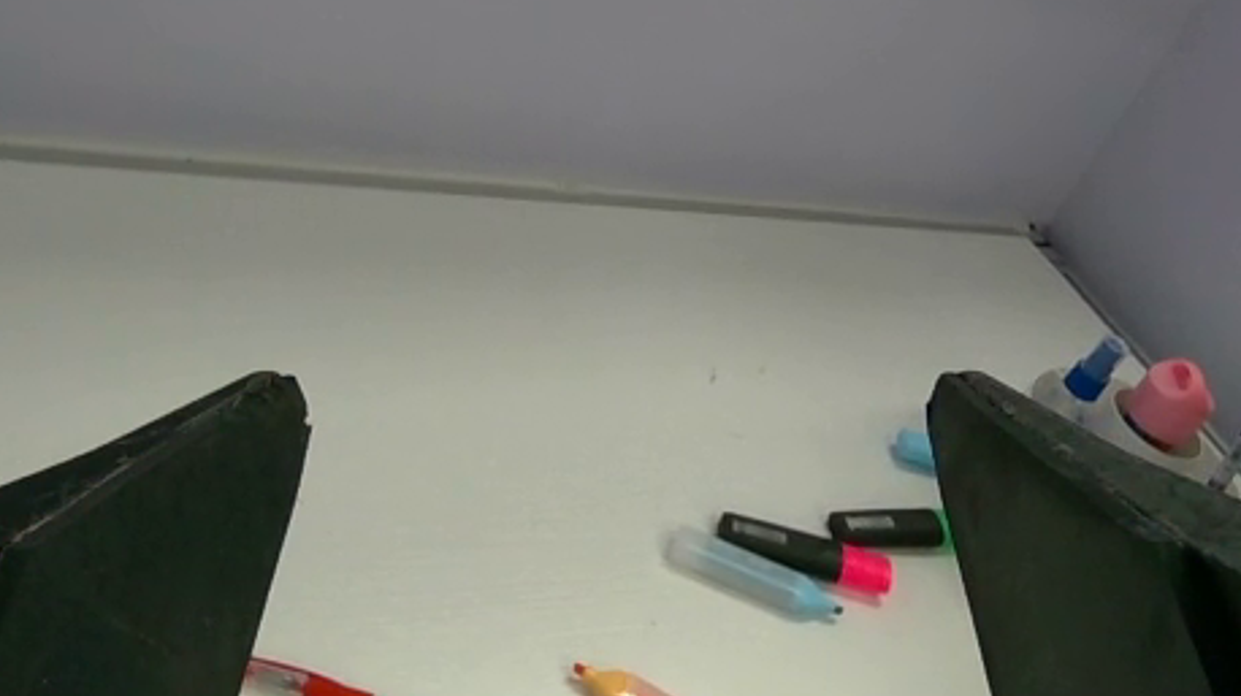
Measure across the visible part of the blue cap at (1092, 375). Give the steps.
Physical size ≈ 4.1 cm
Opposite edges: (1073, 395), (1122, 345)
Size in pixels = sqrt((1122 - 1073)^2 + (395 - 345)^2) = 70 px
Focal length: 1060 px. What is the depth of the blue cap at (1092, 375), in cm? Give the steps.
Depth = focal length * physical size / size in pixels = 1060 * 4.1 / 70 = 62.1 cm
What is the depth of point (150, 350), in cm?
58.0
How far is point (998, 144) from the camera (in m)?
1.017
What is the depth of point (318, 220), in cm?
71.7
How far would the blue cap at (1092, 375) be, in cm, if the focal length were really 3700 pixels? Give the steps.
Depth = focal length * physical size / size in pixels = 3700 * 4.1 / 70 = 216.7 cm
